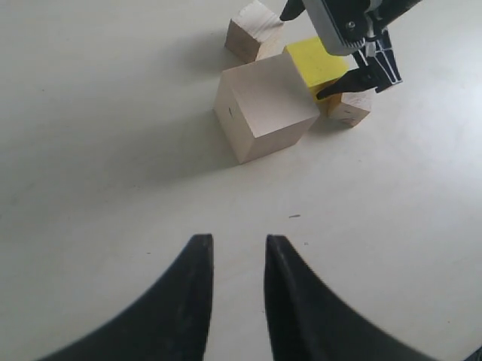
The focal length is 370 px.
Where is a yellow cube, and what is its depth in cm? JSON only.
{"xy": [320, 68], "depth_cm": 42.5}
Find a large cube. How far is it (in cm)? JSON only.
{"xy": [265, 107], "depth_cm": 37.3}
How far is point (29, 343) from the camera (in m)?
0.34
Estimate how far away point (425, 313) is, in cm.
40.7
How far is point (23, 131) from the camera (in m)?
0.40
